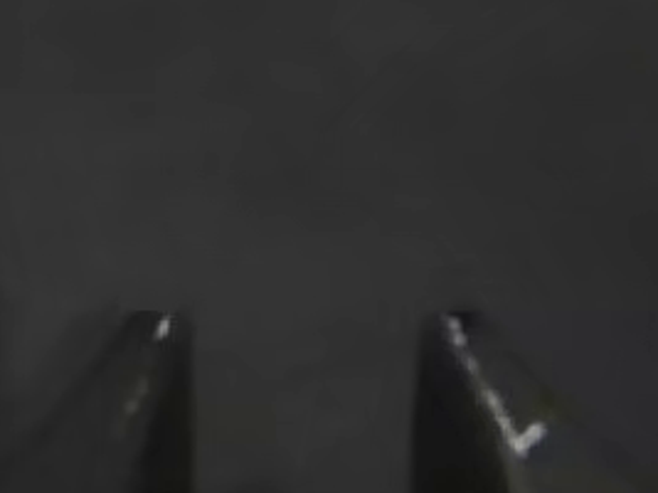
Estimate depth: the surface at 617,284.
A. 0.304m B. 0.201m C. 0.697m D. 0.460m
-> A
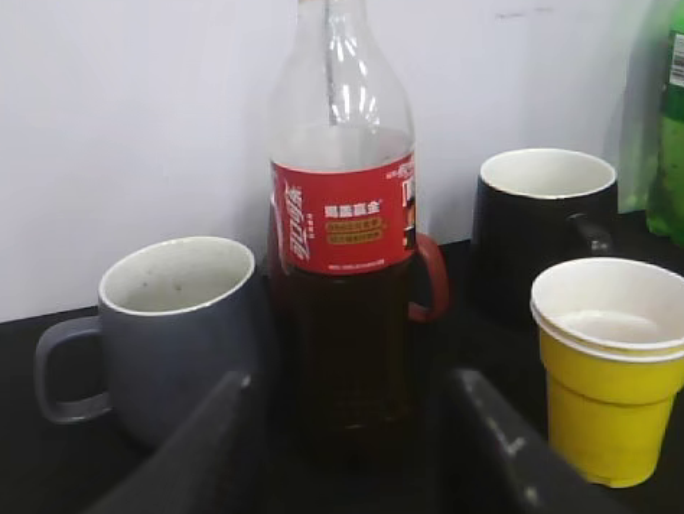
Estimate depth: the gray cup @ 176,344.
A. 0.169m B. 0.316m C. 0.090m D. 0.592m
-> B
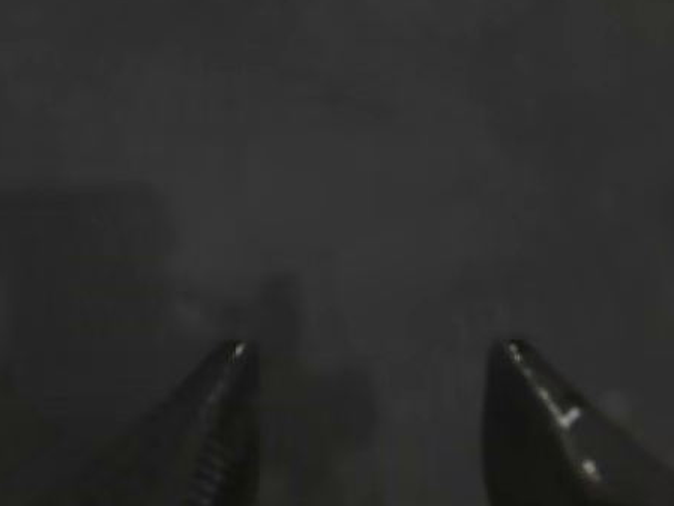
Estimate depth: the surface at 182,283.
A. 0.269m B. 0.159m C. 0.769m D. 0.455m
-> A
